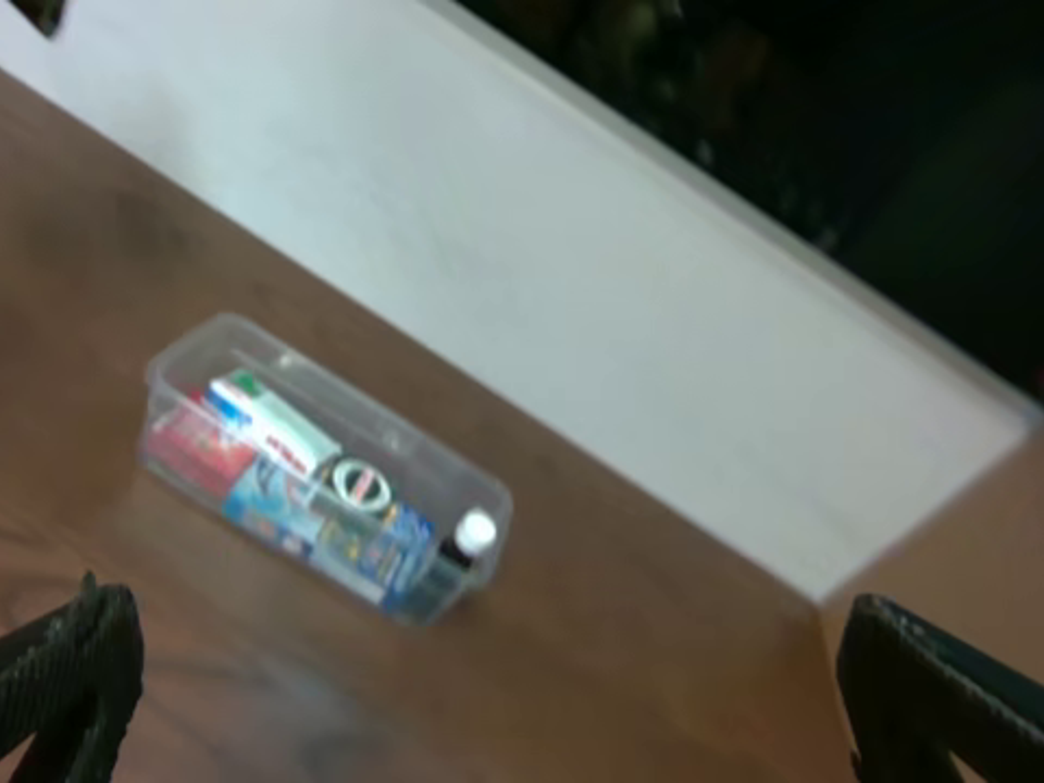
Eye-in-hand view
What size is the container along its longest edge?
Answer:
31.9cm, roughly.
How wide must the gripper open to fit around the container?
Answer:
My estimate is 15.7cm.
Let me know the depth of the white cap.
Answer:
Around 58.4cm.
